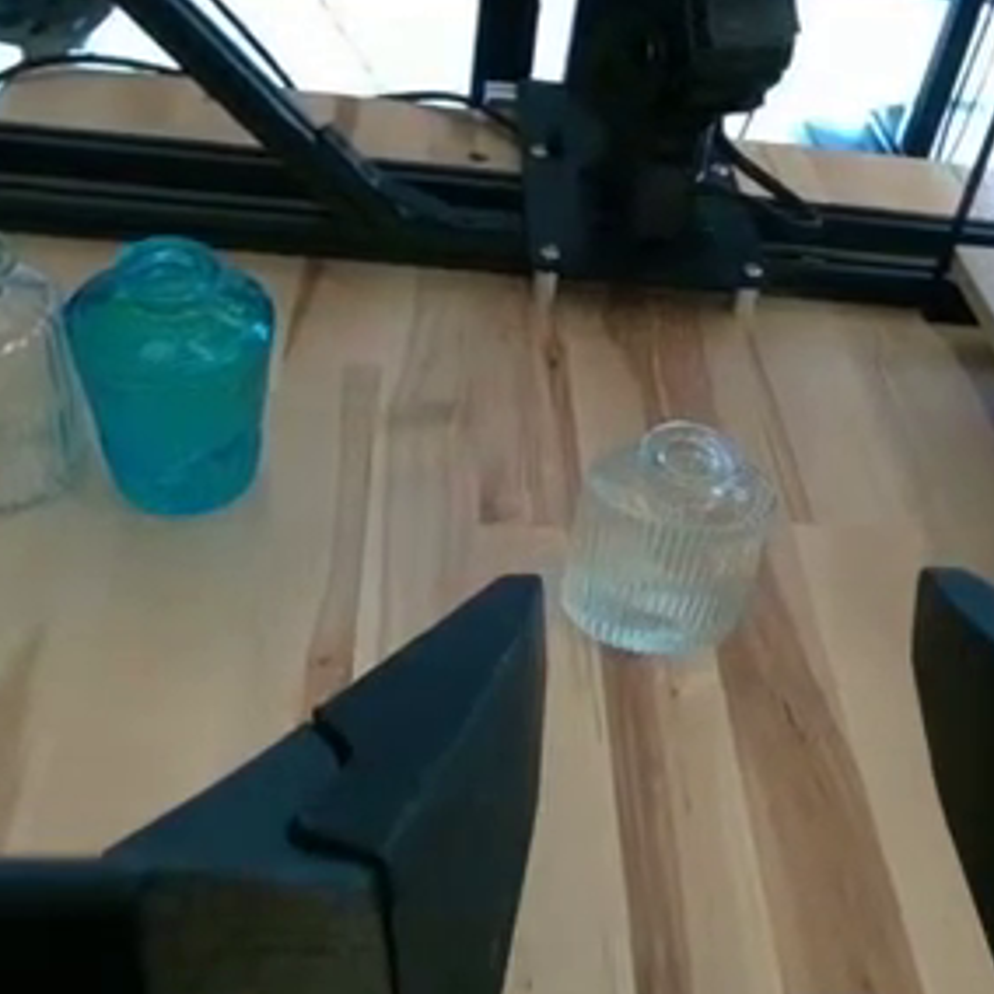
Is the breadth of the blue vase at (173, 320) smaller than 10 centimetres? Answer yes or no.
yes
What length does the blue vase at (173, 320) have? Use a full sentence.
Judging from the image, the blue vase at (173, 320) is about 10.3 centimetres long.
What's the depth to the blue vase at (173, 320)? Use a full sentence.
The blue vase at (173, 320) is at a depth of 38.6 centimetres.
